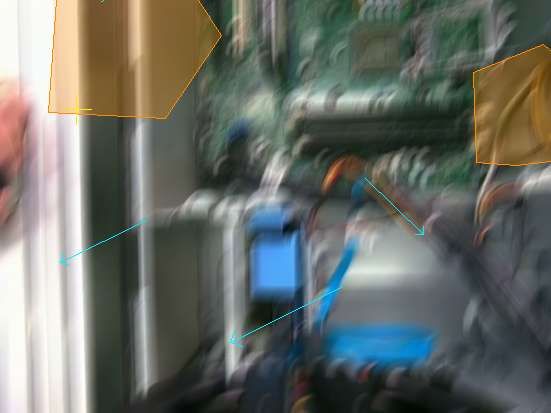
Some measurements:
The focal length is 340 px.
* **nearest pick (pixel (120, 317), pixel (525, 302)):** pixel (120, 317)
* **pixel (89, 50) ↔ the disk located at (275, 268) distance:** 5.2in
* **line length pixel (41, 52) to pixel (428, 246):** 16.9in
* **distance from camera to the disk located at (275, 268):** 6.4in
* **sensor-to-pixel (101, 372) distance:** 6.1in
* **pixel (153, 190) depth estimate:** 6.9in
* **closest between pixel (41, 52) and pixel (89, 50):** pixel (89, 50)
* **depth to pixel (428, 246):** 12.2in
